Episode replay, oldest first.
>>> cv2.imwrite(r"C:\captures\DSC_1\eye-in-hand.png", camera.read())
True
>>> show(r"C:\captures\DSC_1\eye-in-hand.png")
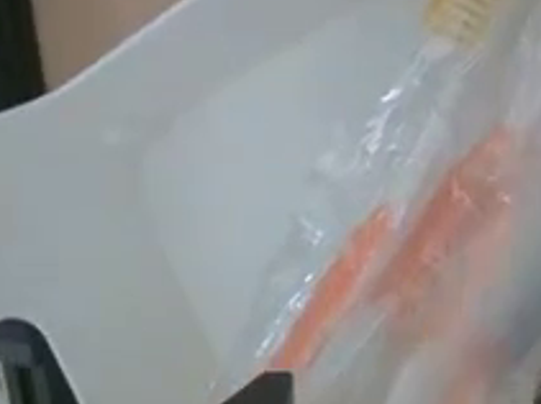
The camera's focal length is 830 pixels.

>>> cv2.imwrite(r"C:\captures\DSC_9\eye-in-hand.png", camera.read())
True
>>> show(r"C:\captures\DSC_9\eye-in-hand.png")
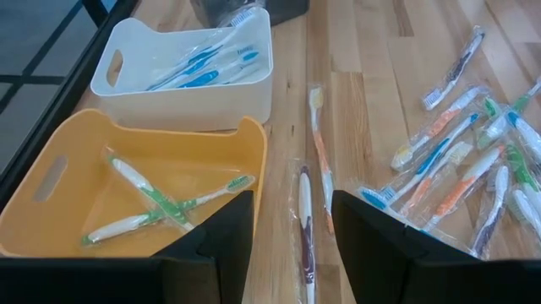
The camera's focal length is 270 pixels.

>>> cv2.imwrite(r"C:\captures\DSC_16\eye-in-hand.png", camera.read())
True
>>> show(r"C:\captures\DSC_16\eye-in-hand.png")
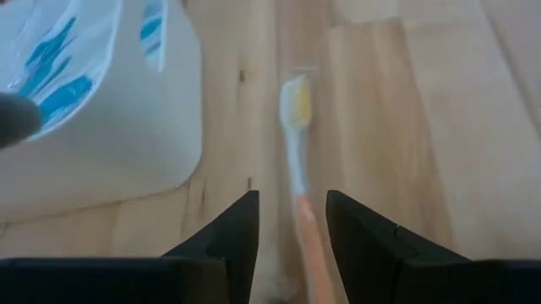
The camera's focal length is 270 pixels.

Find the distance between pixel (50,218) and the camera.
17.2 centimetres
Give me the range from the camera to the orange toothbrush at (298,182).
14.1 centimetres
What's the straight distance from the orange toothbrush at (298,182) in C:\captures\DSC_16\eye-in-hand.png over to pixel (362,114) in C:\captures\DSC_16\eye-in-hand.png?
5.2 centimetres
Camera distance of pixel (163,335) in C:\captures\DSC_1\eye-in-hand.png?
20.4 centimetres
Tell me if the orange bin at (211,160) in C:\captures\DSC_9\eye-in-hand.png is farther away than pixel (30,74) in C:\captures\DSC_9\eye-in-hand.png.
No
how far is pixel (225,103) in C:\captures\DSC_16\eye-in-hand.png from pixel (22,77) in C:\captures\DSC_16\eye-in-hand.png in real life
13.1 centimetres
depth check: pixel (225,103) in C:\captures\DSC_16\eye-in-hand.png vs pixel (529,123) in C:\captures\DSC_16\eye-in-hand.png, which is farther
Pixel (225,103) in C:\captures\DSC_16\eye-in-hand.png
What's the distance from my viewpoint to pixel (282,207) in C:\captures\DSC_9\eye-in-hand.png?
28.8 centimetres
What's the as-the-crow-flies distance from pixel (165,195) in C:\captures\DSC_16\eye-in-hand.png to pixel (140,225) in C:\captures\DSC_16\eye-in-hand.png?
2.2 centimetres
